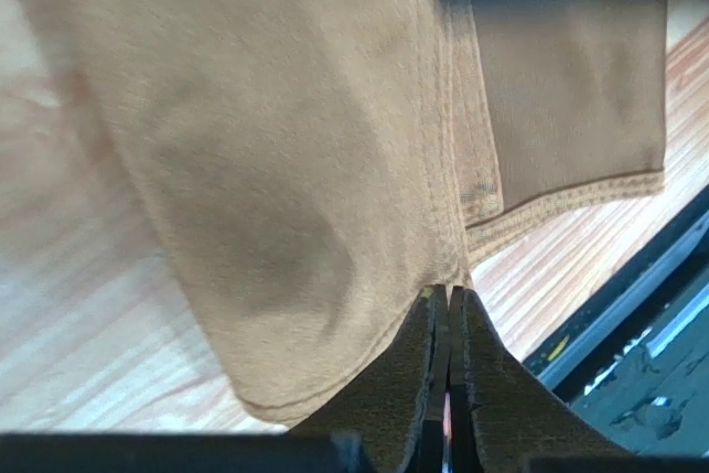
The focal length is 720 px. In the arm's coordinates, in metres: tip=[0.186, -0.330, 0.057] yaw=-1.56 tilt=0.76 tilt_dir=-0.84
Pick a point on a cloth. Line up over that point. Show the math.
Cloth: at (361, 126)
Where the gripper would land: (350, 233)
Error right in the image ≈ 0.006 m
Error up in the image ≈ 0.026 m
Image right, in the arm's axes = (cos(yaw), sin(yaw)) = (cos(-1.56), sin(-1.56)) = (0.011, -1.000)
Image up, in the arm's axes = (-sin(yaw), cos(yaw)) = (1.000, 0.011)
Move = error right × image right + error up × image up = 0.006 × (0.011, -1.000) + 0.026 × (1.000, 0.011) = (0.026, -0.006) m
New position = tip + move = (0.186, -0.330) + (0.026, -0.006) = (0.212, -0.336) m
Length of the move = √(0.026² + (-0.006)²) = 0.027 m
Already lined up (within 0.02 m)? 0.027 ≥ 0.02, so no
